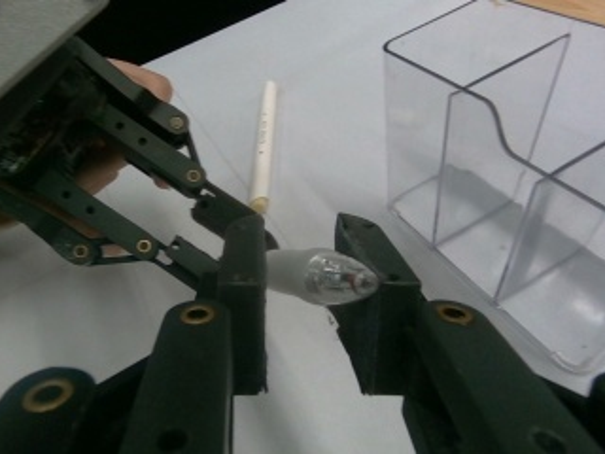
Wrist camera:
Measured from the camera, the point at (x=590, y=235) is 0.135 metres away.
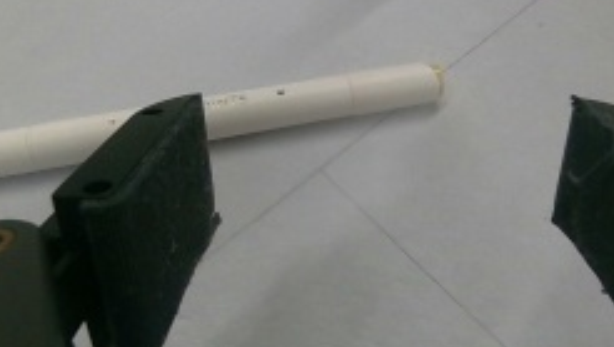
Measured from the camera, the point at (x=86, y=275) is 0.080 metres away.
